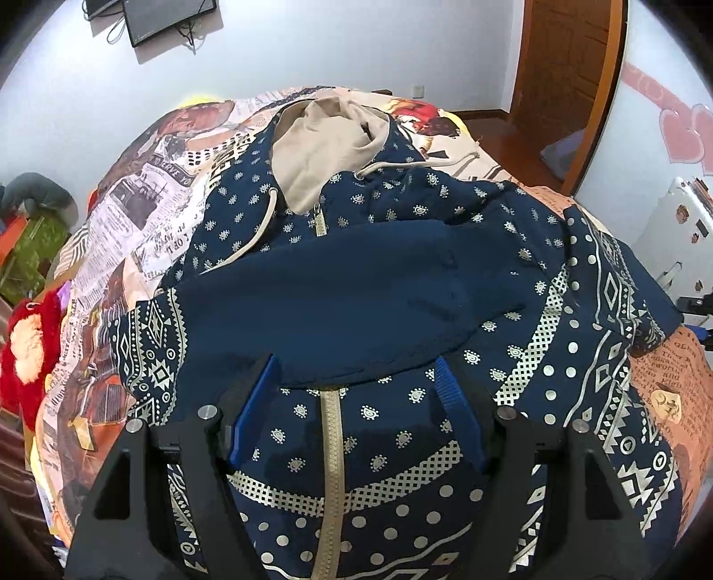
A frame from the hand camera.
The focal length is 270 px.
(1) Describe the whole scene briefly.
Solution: A navy hoodie with white patterns and a beige hood lining is laid out on a bed covered with a newspaper-print blanket. Two black gripper jaws with blue pads reach in from the bottom of the view. Behind the bed are pale walls, a brown door and pink heart decorations.
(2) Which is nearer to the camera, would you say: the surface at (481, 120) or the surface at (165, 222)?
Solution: The surface at (165, 222)
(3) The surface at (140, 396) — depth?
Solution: 0.206m
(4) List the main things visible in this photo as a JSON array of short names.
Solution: ["patterned navy hoodie", "newspaper-print blanket", "red plush toy", "brown door", "pink heart wall decorations", "wall outlet", "black gripper jaws", "dark wall-mounted panel"]
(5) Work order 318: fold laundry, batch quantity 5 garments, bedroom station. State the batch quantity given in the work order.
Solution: 5 garments
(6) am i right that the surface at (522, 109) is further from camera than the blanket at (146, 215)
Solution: Yep
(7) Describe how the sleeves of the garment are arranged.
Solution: One sleeve is folded across the front of the garment, while the other is stretched out to the right.
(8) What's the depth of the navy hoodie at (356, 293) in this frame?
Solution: 0.212m
